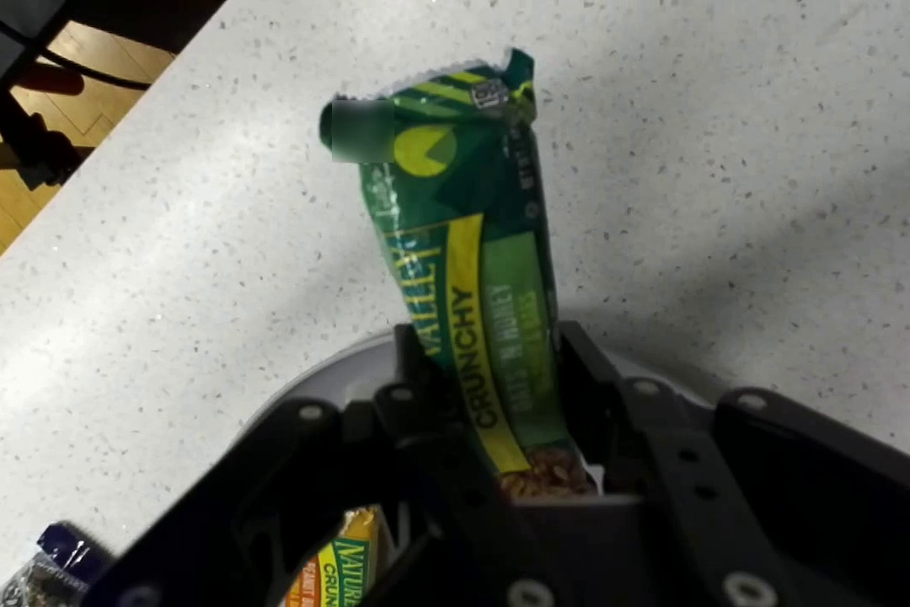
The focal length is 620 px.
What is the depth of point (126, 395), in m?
0.288
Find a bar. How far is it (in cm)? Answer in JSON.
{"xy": [455, 203], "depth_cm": 13.1}
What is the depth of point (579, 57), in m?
0.227
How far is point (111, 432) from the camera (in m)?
0.294
